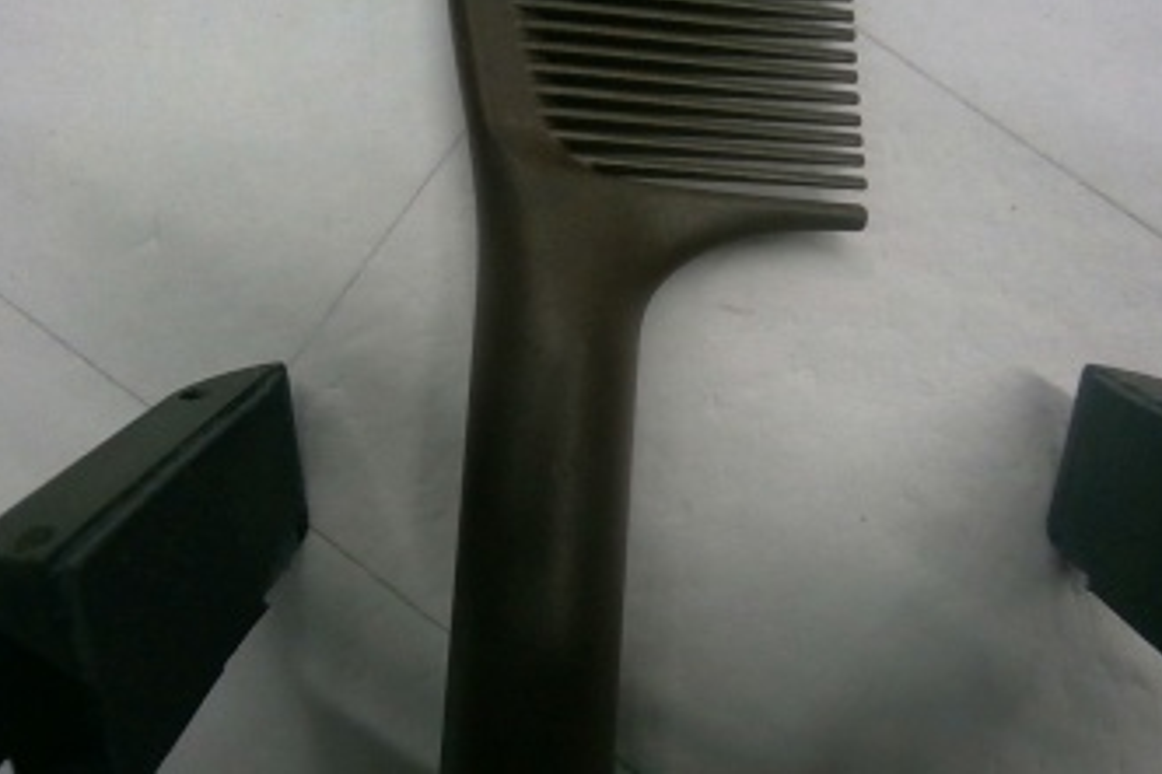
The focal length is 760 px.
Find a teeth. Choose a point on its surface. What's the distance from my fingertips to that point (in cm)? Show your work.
Where the fingertips would meet: pixel (664, 397), depth ≈ 11.2 cm
Teeth: pixel (691, 33), depth ≈ 9.3 cm
Forward = object depth - fingertip depth = 9.3 - 11.2 = -1.9 cm
Right of the fingertips ≈ 0.2 cm
Down from the fingertips ≈ -4.6 cm
Distance = sqrt(forward^2 + right^2 + down^2) = sqrt((-1.9)^2 + 0.2^2 + (-4.6)^2) = 5.0 cm
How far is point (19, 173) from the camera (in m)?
0.10
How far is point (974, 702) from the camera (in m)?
0.09
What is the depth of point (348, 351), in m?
0.10
